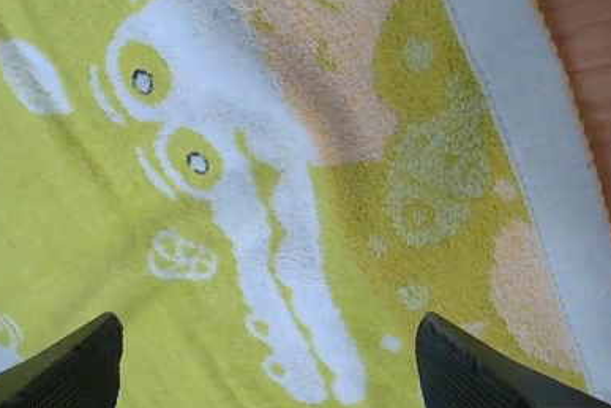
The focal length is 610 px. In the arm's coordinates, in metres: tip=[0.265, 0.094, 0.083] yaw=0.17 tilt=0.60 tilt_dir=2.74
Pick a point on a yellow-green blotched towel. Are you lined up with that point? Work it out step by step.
Yellow-green blotched towel: pixel (209, 120)
Going straight down, the gripper lands at: (376, 211)
Offset right in the image ~ -0.065 m
Offset up in the image ~ 0.019 m
Image right, in the arm's axes = (cos(yaw), sin(yaw)) = (cos(0.17), sin(0.17)) = (0.986, 0.169)
Image up, in the arm's axes = (-sin(yaw), cos(yaw)) = (-0.169, 0.986)
Move = offset right * image right + offset up * image up = -0.065 * (0.986, 0.169) + 0.019 * (-0.169, 0.986) = (-0.067, 0.008) m
Goal = tip + move = (0.265, 0.094) + (-0.067, 0.008) = (0.198, 0.102) m
Length of the move = sqrt((-0.067)**2 + 0.008**2) = 0.067 m
Lined up (within 0.02 m)? 0.067 >= 0.02, so no
